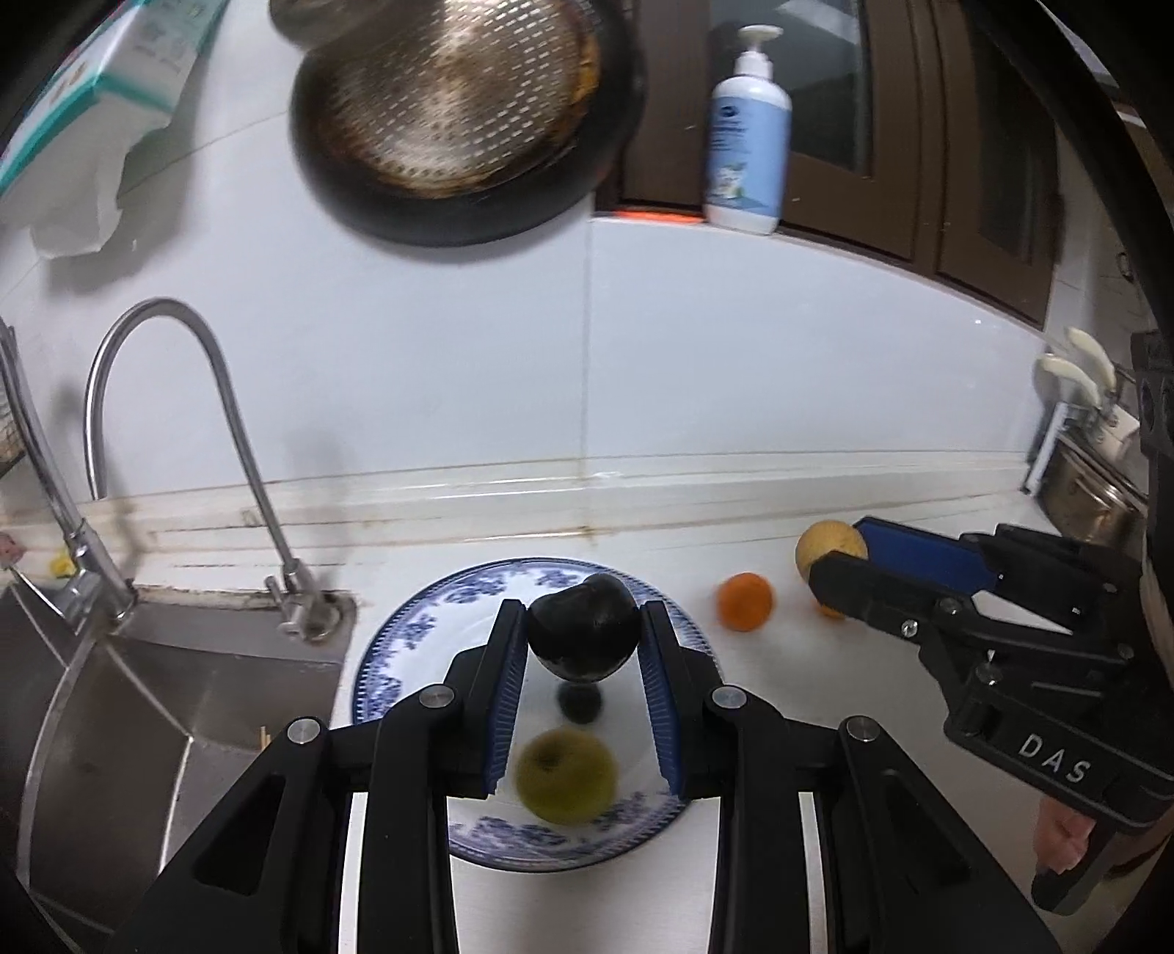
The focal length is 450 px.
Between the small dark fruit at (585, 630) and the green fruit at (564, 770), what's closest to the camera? It's the small dark fruit.
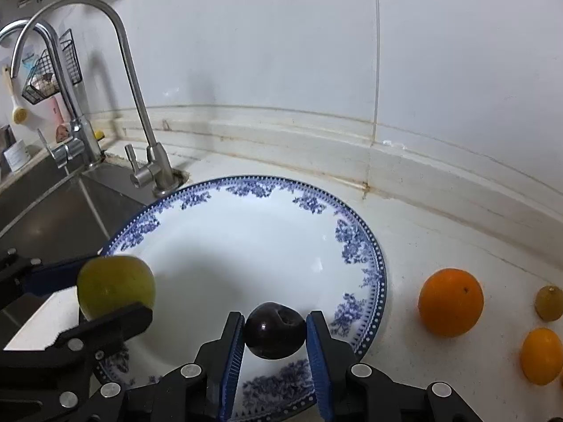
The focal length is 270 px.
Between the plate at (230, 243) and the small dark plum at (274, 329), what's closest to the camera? It's the small dark plum.
